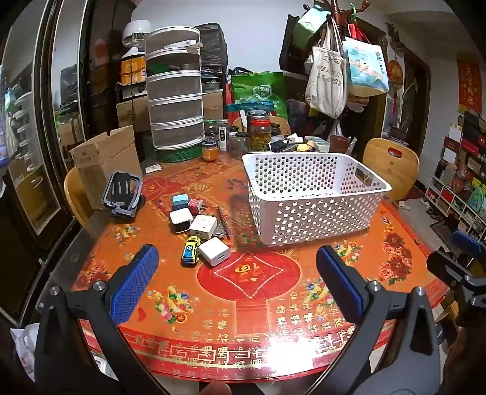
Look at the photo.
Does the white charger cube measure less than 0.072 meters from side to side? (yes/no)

Yes.

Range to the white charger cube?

0.316 meters.

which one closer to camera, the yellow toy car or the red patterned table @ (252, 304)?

The red patterned table.

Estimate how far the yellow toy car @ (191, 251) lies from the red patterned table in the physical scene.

0.141 meters.

